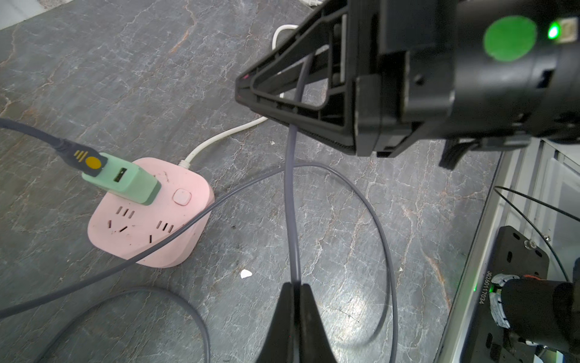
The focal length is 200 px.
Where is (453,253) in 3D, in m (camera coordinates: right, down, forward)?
(0.218, 0.095, 0.279)

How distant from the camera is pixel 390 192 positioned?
11.64 inches

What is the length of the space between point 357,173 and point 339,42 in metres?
0.214

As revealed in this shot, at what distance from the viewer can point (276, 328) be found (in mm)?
67

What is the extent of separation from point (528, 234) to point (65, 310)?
0.579 meters

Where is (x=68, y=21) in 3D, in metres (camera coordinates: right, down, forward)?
(-0.338, -0.220, 0.302)

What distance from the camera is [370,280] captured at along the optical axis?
249mm

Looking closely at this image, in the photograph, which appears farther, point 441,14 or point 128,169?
point 128,169

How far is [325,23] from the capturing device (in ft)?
0.342

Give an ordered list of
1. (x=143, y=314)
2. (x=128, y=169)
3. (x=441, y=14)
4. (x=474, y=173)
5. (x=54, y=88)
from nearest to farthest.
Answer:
1. (x=441, y=14)
2. (x=128, y=169)
3. (x=143, y=314)
4. (x=54, y=88)
5. (x=474, y=173)

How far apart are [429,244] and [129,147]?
412 millimetres

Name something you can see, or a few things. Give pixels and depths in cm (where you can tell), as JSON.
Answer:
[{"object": "pink power strip", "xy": [135, 242], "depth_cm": 19.5}, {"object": "cable", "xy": [290, 204]}, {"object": "white cord", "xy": [220, 136]}, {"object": "tabletop", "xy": [126, 78], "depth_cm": 28.6}, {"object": "mint-green charger", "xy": [131, 183], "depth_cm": 17.5}]

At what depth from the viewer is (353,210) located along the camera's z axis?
0.908 feet

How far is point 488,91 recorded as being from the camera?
7.5 cm

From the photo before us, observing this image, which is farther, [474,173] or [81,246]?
[474,173]

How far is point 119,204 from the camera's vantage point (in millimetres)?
204

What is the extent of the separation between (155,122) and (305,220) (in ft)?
0.774

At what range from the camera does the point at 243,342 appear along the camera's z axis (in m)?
0.207
